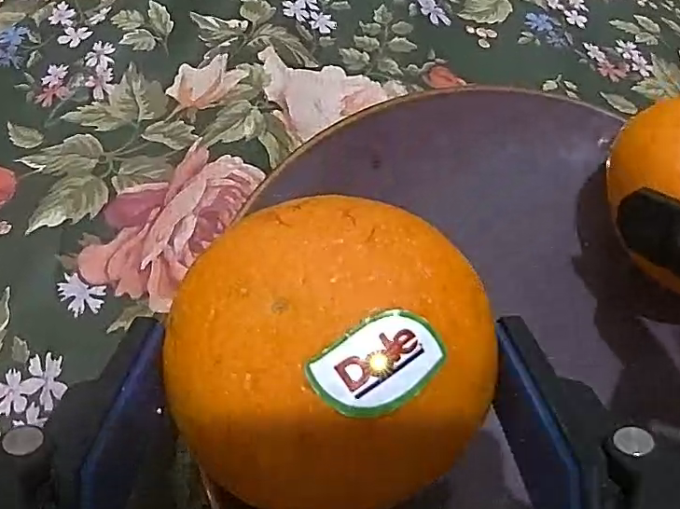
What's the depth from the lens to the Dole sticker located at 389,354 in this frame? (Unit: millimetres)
It's roughly 88 mm from the lens.
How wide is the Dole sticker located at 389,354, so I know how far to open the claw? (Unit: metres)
About 0.015 m across.
